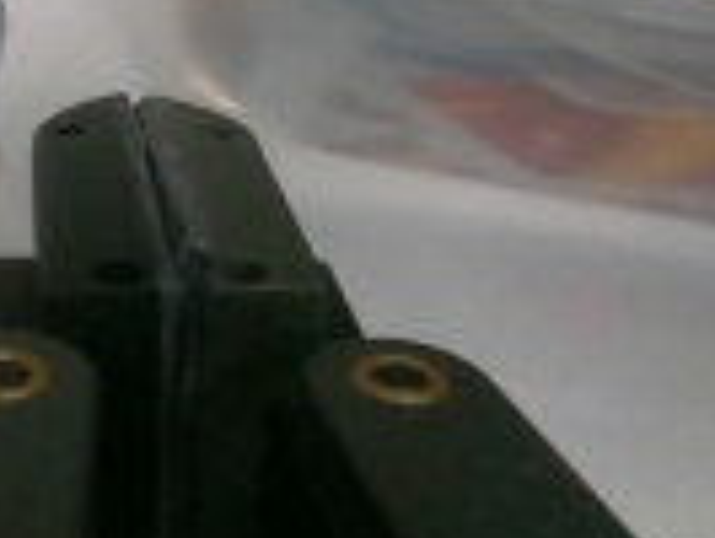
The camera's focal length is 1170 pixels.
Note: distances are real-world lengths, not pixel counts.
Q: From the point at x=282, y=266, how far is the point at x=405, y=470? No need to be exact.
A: 2 cm.
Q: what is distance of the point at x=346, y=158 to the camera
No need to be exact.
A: 15 cm.
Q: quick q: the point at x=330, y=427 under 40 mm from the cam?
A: No.
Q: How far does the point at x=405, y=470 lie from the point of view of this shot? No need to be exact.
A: 7 cm.
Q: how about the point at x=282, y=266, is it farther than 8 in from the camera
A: No.
